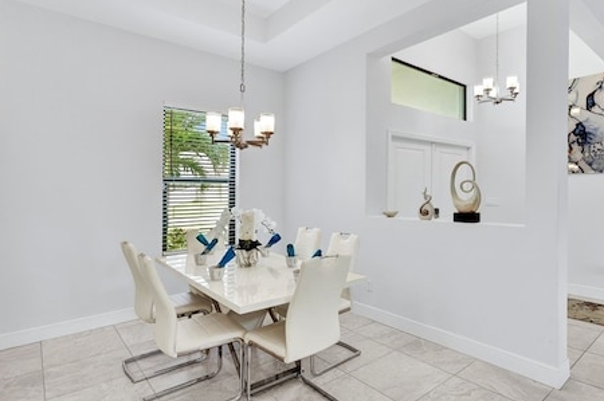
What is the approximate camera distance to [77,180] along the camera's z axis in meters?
3.82

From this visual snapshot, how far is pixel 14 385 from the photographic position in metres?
2.83

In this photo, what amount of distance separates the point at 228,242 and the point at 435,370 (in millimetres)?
2905

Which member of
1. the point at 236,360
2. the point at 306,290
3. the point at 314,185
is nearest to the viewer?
the point at 306,290

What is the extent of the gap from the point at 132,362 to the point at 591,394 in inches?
130

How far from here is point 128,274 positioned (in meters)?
4.08

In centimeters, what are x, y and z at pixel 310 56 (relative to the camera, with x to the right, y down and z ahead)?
(14, -178, 456)

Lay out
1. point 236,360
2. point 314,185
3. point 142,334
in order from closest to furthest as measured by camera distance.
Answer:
1. point 236,360
2. point 142,334
3. point 314,185

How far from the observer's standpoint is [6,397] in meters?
2.66

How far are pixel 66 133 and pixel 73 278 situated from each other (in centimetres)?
136

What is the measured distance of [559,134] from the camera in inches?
91.5

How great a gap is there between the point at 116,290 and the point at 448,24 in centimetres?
411

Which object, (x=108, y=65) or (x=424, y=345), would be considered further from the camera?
(x=108, y=65)

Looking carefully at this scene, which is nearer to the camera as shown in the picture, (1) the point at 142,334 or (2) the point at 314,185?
(1) the point at 142,334

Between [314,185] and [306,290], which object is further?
[314,185]

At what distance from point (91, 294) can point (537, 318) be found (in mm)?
3951

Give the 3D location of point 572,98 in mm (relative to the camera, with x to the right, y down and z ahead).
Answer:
(3442, -1297, 4270)

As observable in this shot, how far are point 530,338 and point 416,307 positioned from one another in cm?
103

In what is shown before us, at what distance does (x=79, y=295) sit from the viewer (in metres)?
3.86

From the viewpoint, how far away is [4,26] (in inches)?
138

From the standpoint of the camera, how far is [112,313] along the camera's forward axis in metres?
4.00

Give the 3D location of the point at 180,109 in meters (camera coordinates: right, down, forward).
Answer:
(-1.34, -1.04, 4.40)

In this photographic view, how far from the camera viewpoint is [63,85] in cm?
374
